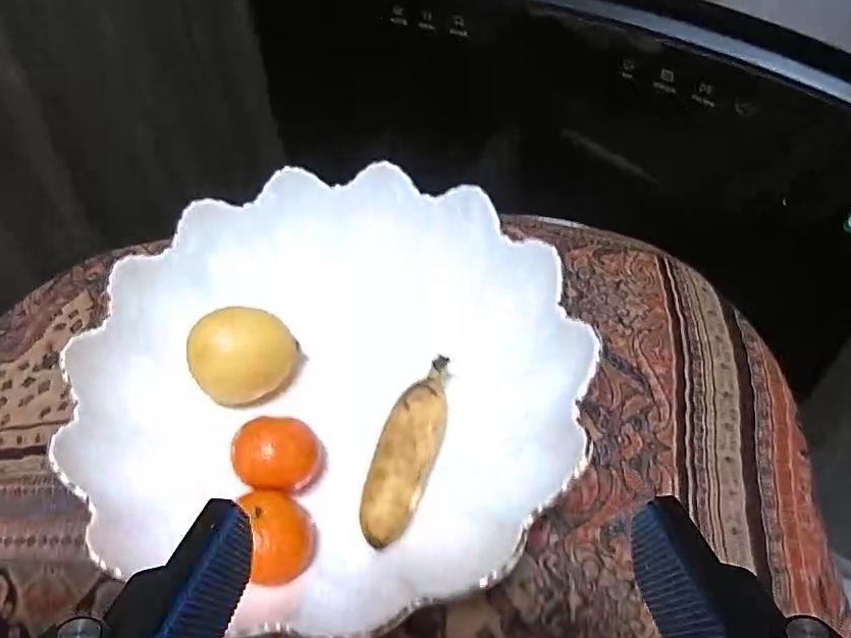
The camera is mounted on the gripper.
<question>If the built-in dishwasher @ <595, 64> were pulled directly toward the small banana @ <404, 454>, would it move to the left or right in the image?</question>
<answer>left</answer>
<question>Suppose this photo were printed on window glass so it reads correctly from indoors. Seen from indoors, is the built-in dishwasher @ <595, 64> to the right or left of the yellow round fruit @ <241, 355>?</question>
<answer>right</answer>
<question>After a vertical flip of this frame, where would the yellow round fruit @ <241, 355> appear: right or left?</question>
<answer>left</answer>
